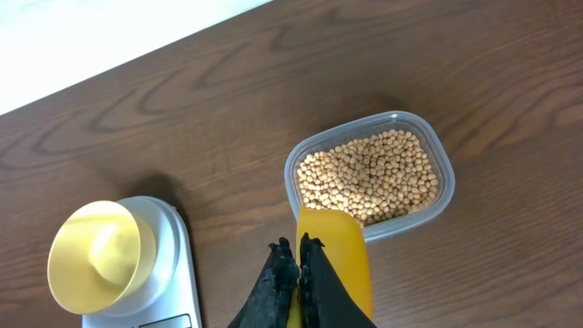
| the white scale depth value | 0.351 m |
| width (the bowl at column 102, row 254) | 0.122 m |
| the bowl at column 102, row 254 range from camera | 0.368 m |
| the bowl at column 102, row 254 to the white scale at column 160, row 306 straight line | 0.100 m |
